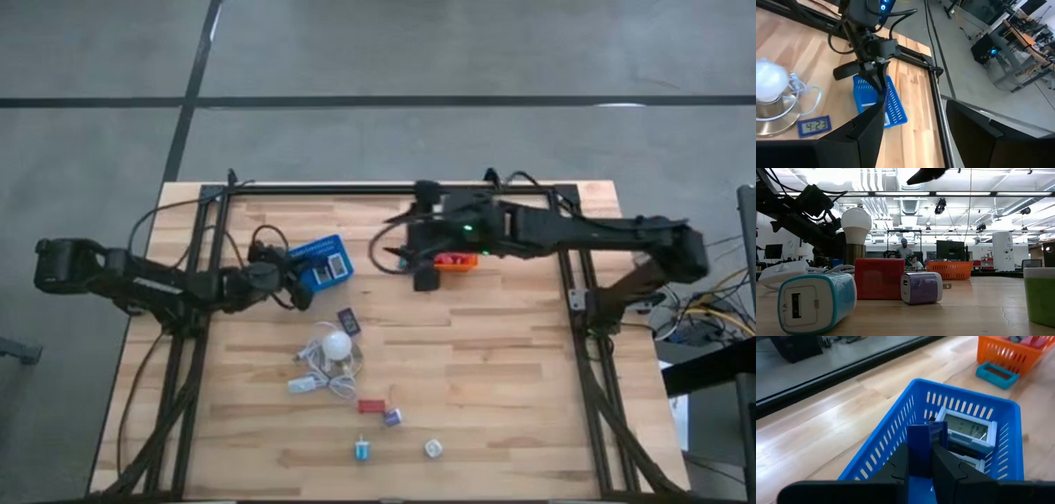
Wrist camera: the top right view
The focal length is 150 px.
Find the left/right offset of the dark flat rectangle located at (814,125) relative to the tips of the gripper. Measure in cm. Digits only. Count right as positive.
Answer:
-20.8
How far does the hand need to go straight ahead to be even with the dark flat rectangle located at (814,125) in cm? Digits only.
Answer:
17.8
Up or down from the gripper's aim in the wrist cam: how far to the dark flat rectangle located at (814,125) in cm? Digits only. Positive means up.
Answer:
-14.5
